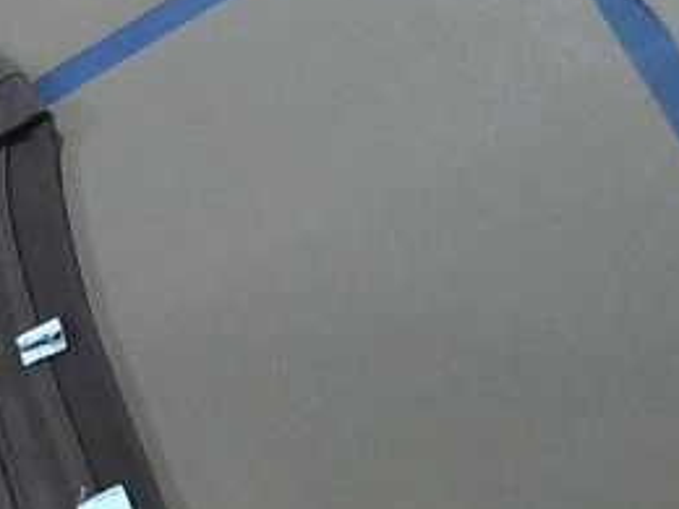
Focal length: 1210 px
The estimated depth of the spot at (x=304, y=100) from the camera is 12.2 inches.
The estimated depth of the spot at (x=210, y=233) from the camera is 12.0 inches.
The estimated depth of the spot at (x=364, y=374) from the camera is 11.1 inches.
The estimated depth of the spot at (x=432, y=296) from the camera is 11.1 inches.
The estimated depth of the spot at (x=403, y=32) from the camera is 12.1 inches.
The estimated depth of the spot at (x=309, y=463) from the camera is 11.0 inches.
